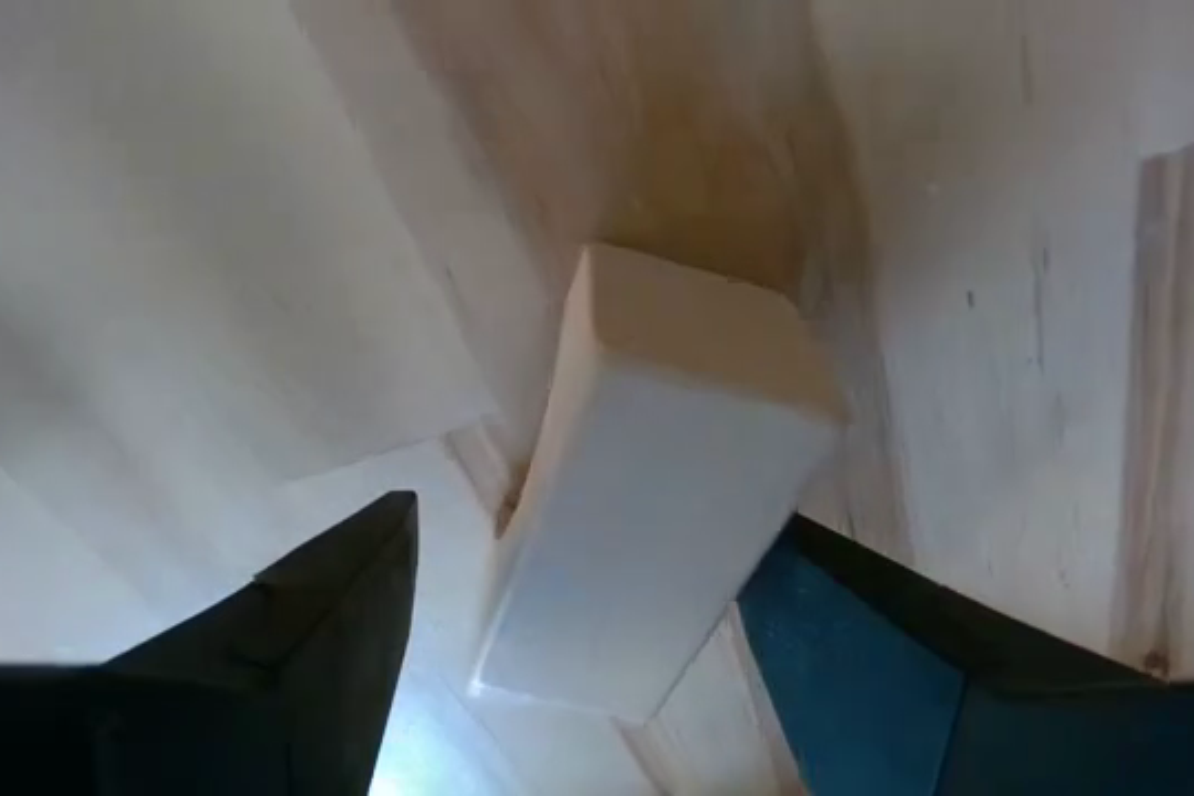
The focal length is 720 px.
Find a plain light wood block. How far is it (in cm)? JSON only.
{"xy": [695, 416], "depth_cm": 7.6}
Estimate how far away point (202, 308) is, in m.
0.11
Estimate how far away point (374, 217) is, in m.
0.10
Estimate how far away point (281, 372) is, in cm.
11.2
